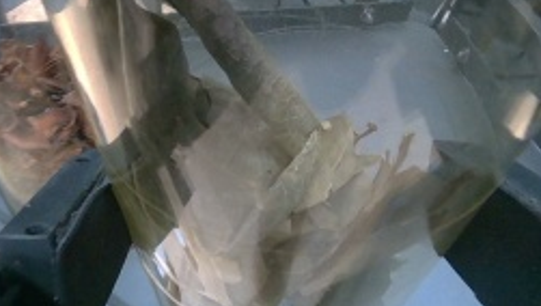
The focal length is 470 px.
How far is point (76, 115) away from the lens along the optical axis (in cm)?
14.7

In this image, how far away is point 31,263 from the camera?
64 mm

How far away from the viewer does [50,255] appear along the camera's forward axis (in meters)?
0.064

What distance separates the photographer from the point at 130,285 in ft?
0.624
